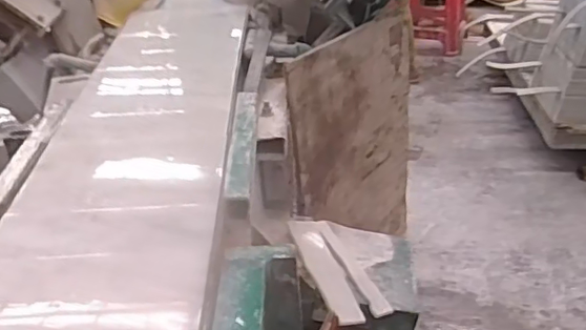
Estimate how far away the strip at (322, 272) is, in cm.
129.8
